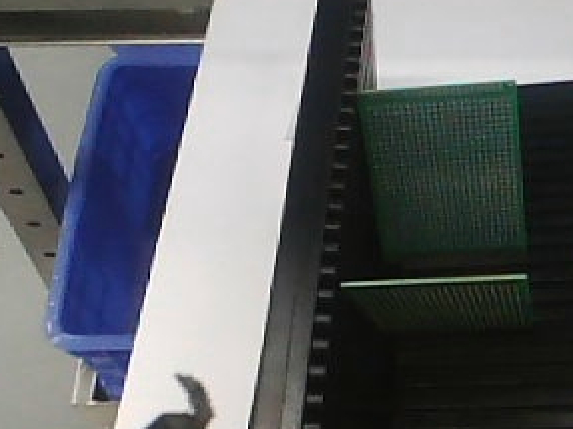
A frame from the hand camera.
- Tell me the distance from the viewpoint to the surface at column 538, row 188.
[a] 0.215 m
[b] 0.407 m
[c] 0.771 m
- b
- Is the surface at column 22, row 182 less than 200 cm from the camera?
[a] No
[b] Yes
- b
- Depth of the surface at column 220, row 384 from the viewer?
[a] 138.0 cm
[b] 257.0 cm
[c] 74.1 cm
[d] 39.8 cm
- d
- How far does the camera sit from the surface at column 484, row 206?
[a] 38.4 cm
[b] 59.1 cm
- a
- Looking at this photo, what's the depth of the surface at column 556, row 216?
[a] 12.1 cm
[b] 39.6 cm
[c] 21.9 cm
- b
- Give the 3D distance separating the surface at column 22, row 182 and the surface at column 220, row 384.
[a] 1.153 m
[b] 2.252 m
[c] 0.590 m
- c
